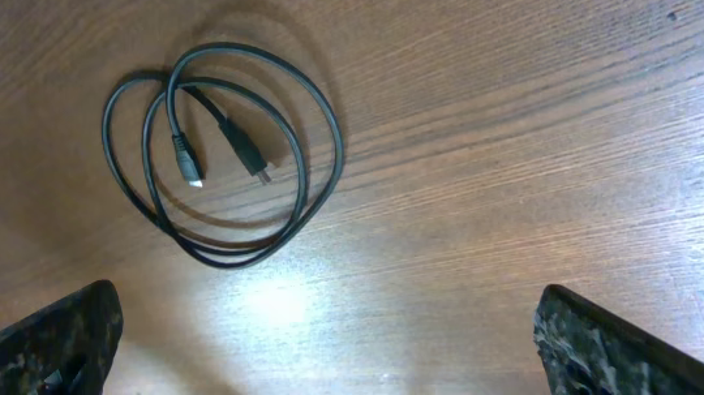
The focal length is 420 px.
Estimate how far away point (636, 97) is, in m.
0.205
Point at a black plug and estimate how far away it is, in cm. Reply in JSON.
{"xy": [243, 145], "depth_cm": 28.6}
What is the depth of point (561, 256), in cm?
25.4
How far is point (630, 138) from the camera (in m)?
0.214
